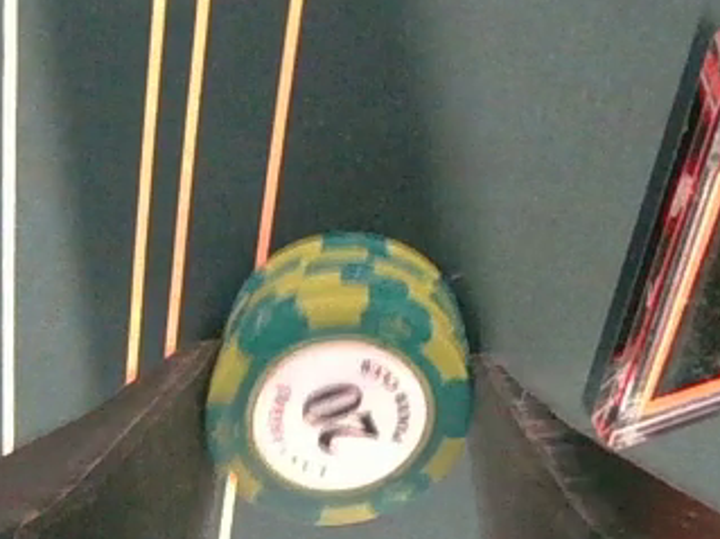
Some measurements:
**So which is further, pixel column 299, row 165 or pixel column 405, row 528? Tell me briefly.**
The farther one is pixel column 405, row 528.

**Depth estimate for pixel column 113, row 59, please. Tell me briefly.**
That's 12.8 centimetres.

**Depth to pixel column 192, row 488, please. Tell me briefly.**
Maybe 13.2 centimetres.

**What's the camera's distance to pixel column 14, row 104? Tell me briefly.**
Looks like 13.1 centimetres.

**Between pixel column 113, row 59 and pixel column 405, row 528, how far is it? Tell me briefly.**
10.0 centimetres

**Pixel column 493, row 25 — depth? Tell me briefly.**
12.9 centimetres from the camera.

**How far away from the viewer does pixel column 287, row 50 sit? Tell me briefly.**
12.9 centimetres from the camera.

